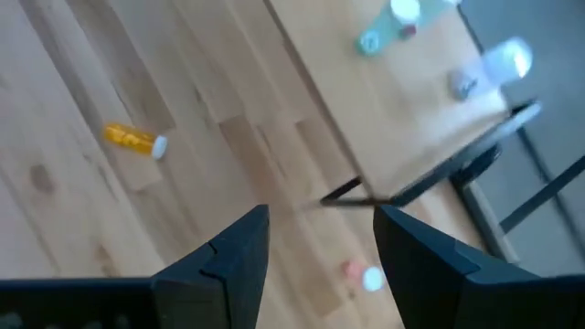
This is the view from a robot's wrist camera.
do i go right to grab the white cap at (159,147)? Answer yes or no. No.
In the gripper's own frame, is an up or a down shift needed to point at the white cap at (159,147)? Down.
